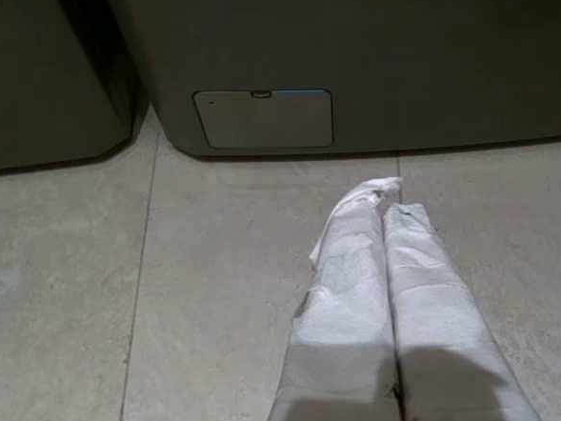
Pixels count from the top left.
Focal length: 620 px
How far off is the surface at (236, 353) from whoever took this picture (cm)? Round it. 73
Tell me the distance between the dark grey washer at pixel (400, 44) and the small grey access panel at pixel (263, 118). Measure in cm. Round it. 19
What depth would a depth sensor at the camera report for the small grey access panel at pixel (263, 118) (cm)? Round it. 77
